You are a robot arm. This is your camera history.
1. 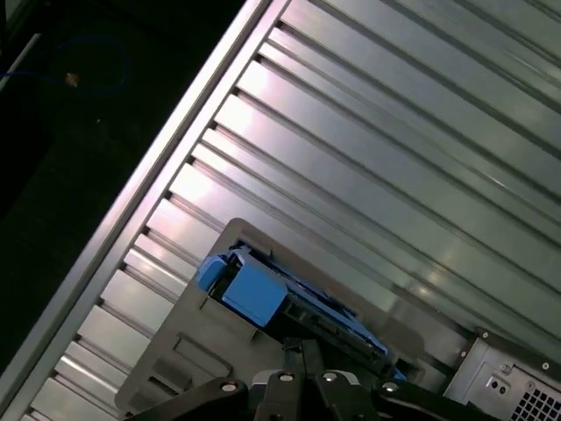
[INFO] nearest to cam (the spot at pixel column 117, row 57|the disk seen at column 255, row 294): The disk seen at column 255, row 294
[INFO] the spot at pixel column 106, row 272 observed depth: 325 millimetres
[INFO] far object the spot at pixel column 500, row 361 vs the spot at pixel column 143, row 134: The spot at pixel column 143, row 134
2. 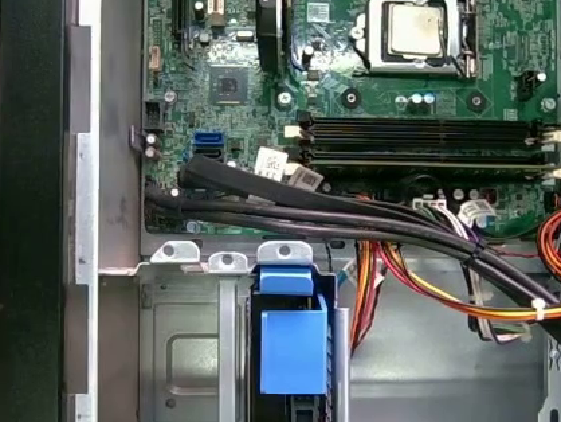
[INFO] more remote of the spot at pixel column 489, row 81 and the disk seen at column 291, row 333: The spot at pixel column 489, row 81
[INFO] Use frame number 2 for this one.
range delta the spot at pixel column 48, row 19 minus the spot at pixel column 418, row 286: -88 millimetres
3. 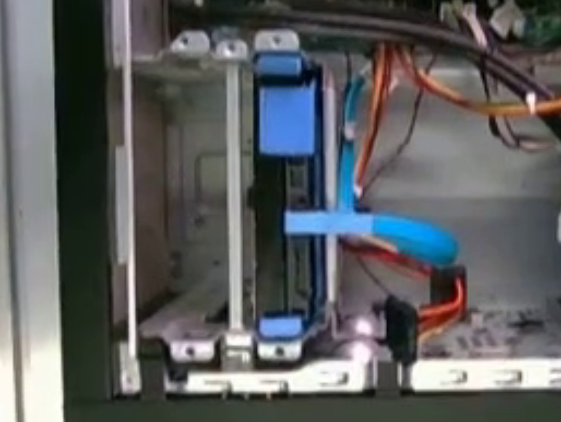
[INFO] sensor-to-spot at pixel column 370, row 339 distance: 366 millimetres
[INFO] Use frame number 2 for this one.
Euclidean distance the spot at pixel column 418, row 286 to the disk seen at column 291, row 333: 101 millimetres
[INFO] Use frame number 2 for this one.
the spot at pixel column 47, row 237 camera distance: 148 millimetres
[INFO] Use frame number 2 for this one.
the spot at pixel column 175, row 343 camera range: 311 millimetres
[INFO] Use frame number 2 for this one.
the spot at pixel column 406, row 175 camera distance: 294 millimetres
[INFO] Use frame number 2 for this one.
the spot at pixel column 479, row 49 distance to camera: 321 millimetres
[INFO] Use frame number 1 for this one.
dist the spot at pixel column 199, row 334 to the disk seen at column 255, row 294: 173 millimetres
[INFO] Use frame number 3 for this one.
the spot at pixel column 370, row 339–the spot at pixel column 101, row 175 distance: 127 millimetres
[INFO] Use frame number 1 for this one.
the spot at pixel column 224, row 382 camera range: 104 millimetres
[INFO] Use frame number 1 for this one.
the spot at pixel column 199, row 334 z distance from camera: 317 millimetres
